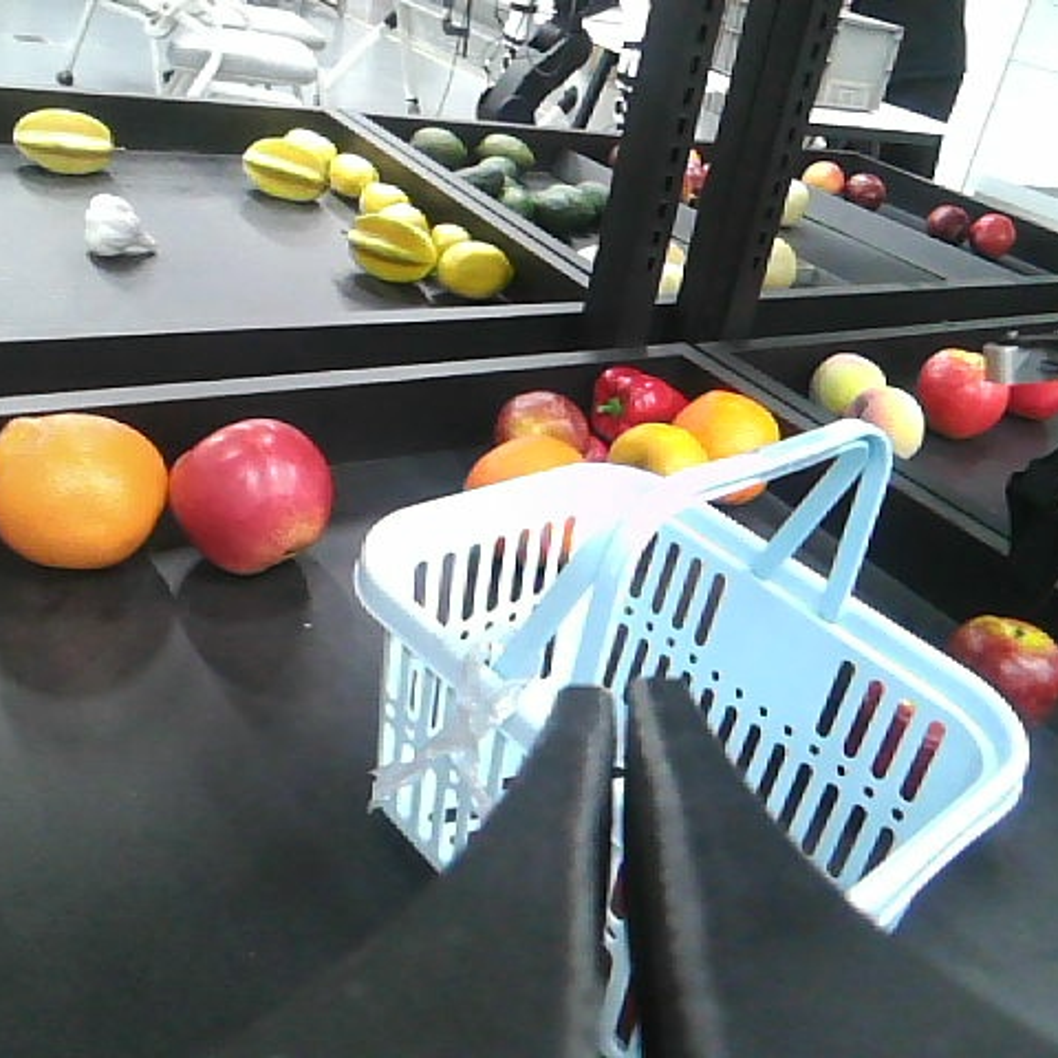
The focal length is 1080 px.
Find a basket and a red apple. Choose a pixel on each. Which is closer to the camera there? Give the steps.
Basket: pixel (860, 739), depth ≈ 54.9 cm
Red apple: pixel (254, 486), depth ≈ 65.6 cm
Comparison: 54.9 < 65.6
Closer to the camera: basket
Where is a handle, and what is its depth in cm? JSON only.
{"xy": [860, 450], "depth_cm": 48.0}
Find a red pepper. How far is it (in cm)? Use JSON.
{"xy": [631, 397], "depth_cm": 94.2}
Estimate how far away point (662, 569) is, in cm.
60.0
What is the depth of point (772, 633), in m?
0.56
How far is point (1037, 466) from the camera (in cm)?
58.3
